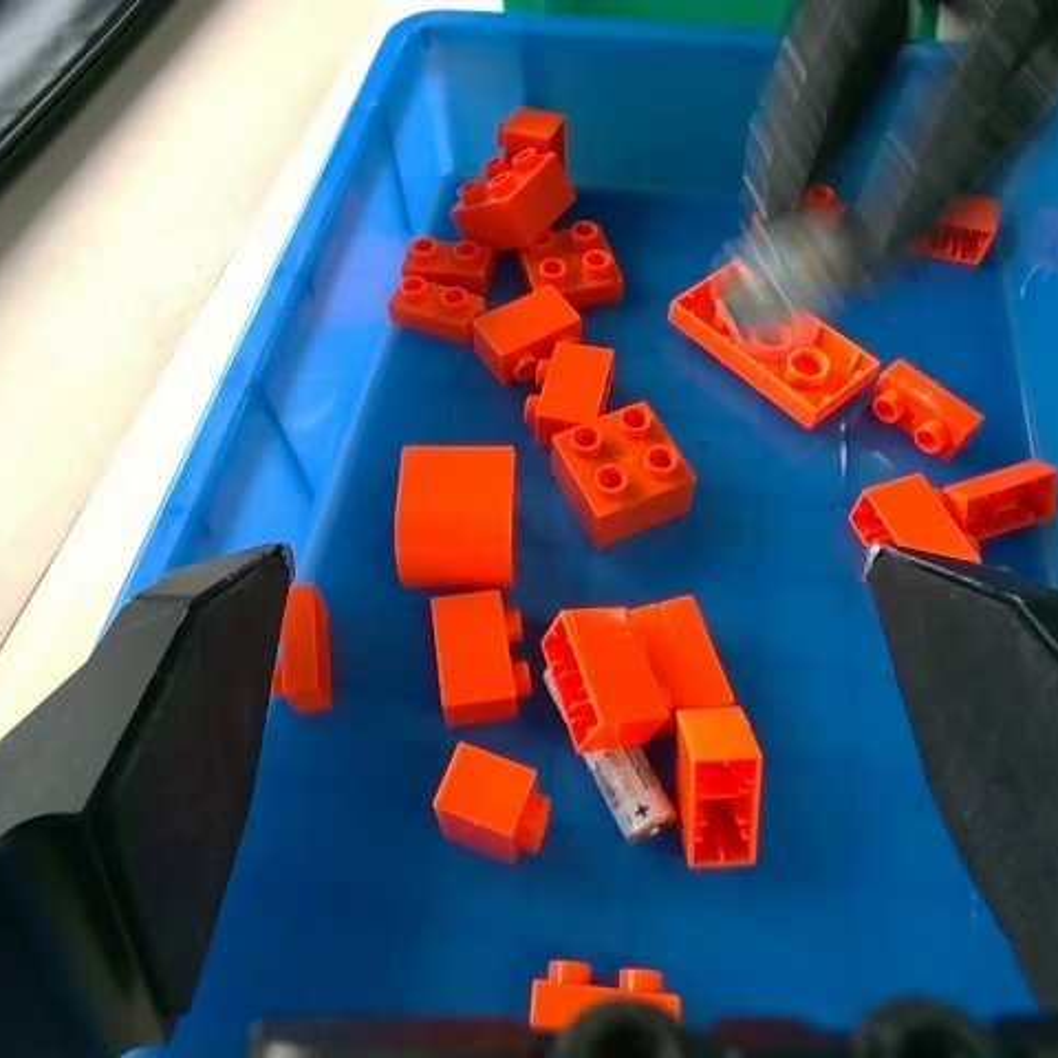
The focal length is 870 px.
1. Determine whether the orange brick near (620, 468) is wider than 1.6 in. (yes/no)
no
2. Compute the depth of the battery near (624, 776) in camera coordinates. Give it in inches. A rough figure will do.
approximately 7 in
